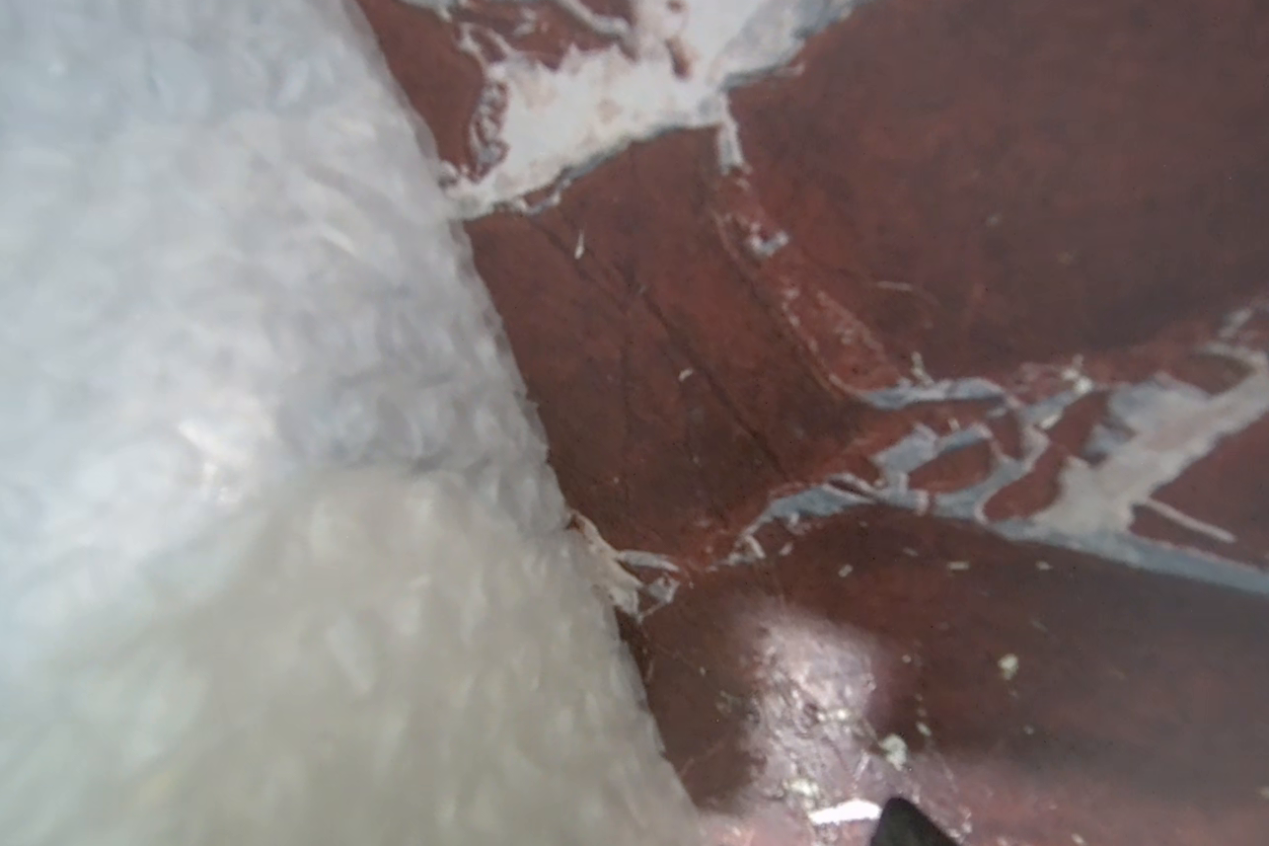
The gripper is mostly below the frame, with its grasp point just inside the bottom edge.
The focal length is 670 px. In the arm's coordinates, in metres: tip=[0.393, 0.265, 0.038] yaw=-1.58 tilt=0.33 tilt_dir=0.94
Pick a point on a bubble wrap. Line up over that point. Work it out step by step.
Bubble wrap: pixel (279, 822)
Spot straight below the gripper: (618, 717)
Error right in the picture ≈ -0.022 m
Error up in the picture ≈ 0.024 m, after correcting for the viewing angle (in raw pixels, the point is below the landing spot)
Picture right, in the arm's axes = (cos(yaw), sin(yaw)) = (cos(-1.58), sin(-1.58)) = (-0.009, -1.000)
Picture up, in the arm's axes = (-sin(yaw), cos(yaw)) = (1.000, -0.009)
Move = error right * picture right + error up * picture up = -0.022 * (-0.009, -1.000) + 0.024 * (1.000, -0.009) = (0.024, 0.022) m
New position = tip + move = (0.393, 0.265) + (0.024, 0.022) = (0.417, 0.287) m
Length of the move = sqrt(0.024^2 + 0.022^2) = 0.033 m
Lined up to begin with (within 0.02 m)? 0.033 >= 0.02, so no
